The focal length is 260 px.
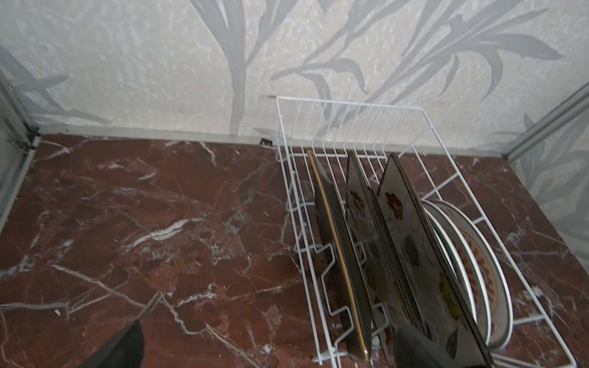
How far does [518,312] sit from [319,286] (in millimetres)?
391

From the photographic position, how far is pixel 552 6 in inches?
20.51

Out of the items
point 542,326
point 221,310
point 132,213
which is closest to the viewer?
point 221,310

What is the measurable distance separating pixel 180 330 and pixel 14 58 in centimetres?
46.1

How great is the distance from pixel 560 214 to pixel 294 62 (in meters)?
0.79

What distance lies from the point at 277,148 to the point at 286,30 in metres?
0.22

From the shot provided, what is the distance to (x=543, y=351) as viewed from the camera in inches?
19.97

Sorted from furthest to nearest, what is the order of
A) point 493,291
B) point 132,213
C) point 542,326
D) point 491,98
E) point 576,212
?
1. point 576,212
2. point 491,98
3. point 542,326
4. point 132,213
5. point 493,291

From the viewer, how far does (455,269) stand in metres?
0.31

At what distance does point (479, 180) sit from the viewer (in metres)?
0.73

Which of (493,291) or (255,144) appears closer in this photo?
(493,291)

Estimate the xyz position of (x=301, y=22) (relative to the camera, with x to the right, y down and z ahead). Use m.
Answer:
(0.010, -0.246, 0.440)

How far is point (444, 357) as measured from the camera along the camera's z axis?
0.08 m

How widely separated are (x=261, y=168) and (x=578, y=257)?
808 millimetres

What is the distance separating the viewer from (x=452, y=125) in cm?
73.0

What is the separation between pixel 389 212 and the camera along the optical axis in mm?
389

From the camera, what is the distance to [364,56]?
51.5 cm

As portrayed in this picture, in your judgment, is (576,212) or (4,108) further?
(576,212)

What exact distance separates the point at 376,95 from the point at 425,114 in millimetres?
123

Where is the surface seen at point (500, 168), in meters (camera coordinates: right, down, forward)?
(0.554, -0.039, 0.781)

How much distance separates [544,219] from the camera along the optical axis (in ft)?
2.34

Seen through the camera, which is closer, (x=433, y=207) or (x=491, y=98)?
(x=433, y=207)

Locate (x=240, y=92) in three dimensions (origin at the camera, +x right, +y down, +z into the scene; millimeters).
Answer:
(-108, -167, 513)
